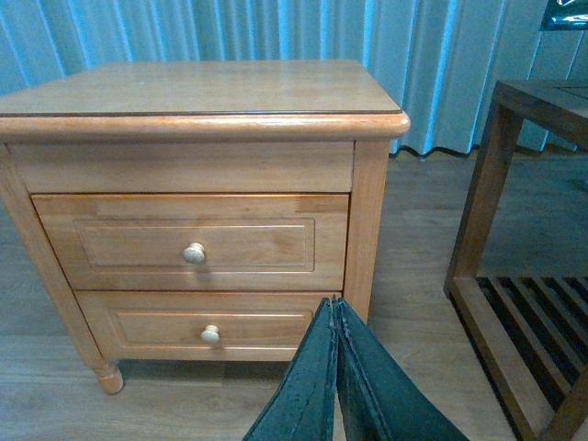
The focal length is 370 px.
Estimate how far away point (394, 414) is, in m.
0.061
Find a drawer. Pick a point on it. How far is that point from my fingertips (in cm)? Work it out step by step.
Where the fingertips would meet: pixel (323, 307), depth ≈ 10.0 cm
Drawer: pixel (117, 243), depth ≈ 46.1 cm
Forward = object depth - fingertip depth = 46.1 - 10.0 = 36.1 cm
Right of the fingertips ≈ -23.2 cm
Down from the fingertips ≈ 0.0 cm
Total distance = √(forward² + right² + down²) = √(36.1² + (-23.2)² + 0.0²) = 42.9 cm
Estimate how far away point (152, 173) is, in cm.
40.6
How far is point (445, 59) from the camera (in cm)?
132.9
